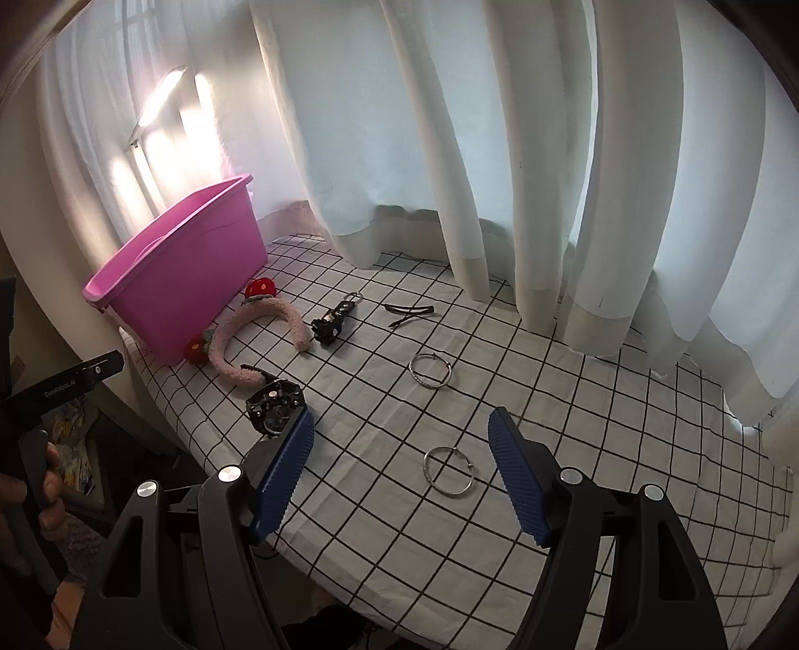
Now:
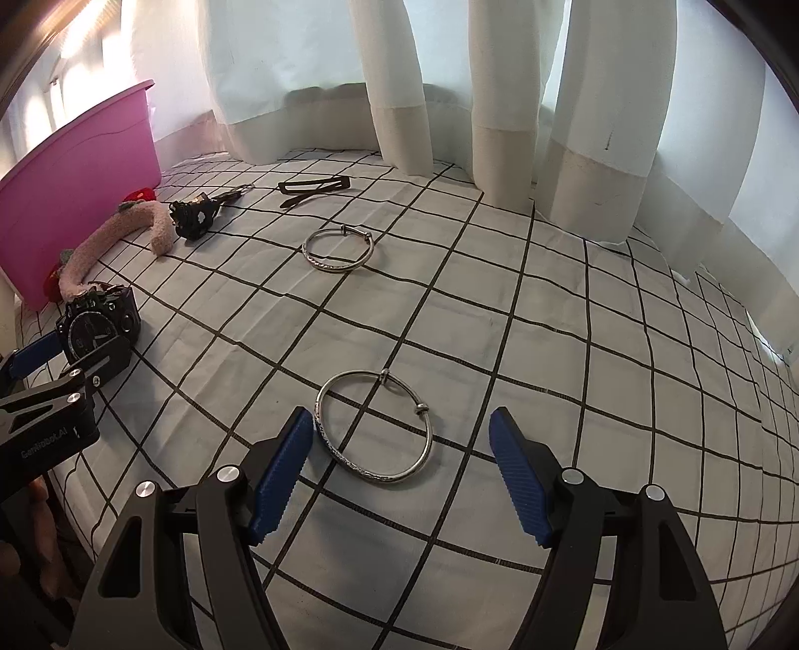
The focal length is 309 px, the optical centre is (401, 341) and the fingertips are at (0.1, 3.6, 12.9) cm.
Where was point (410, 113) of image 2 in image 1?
[474, 262]
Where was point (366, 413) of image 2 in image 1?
[446, 466]
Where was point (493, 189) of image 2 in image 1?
[527, 321]
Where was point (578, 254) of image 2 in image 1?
[576, 369]
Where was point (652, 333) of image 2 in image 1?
[612, 425]
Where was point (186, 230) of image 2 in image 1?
[323, 339]
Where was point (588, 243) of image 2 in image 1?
[587, 357]
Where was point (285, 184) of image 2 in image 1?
[389, 306]
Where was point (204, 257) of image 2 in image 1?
[342, 363]
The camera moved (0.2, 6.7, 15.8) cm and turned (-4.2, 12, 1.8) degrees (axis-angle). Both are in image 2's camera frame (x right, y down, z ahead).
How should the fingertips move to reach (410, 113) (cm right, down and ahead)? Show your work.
Match in image 1: (474, 262)
Lens distortion: too large to triangulate
Depth ~ 20.9 cm
Right of the camera ~ 0.8 cm
Down from the camera ~ -19.3 cm
From the fingertips = (right, down, depth) - fingertips = (0.8, -19.3, 20.9) - (0.1, 3.6, 12.9) = (0.7, -22.9, 8.0) cm
Between the fingers? no
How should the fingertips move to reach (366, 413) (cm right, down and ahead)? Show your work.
Match in image 1: (446, 466)
Lens distortion: too large to triangulate
Depth ~ 12.6 cm
Right of the camera = (x - centre x) * depth / focal length = (366 - 401) * 12.6 / 309 = -1.4 cm
Down from the camera = (y - centre y) * depth / focal length = (413 - 341) * 12.6 / 309 = 2.9 cm
From the fingertips = (right, down, depth) - fingertips = (-1.4, 2.9, 12.6) - (0.1, 3.6, 12.9) = (-1.5, -0.7, -0.3) cm
Between the fingers? yes
